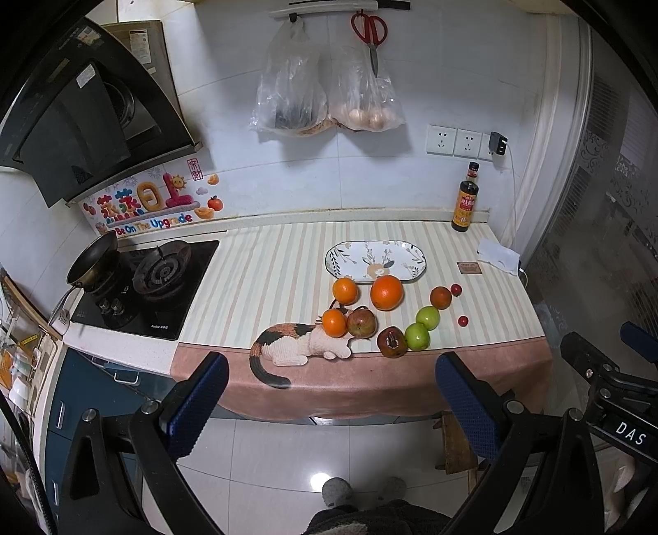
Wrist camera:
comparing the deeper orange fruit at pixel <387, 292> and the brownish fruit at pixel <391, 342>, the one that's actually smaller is the brownish fruit.
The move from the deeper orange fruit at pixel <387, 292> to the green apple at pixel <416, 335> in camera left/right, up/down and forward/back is 0.051 metres right, 0.087 metres down and 0.068 metres back.
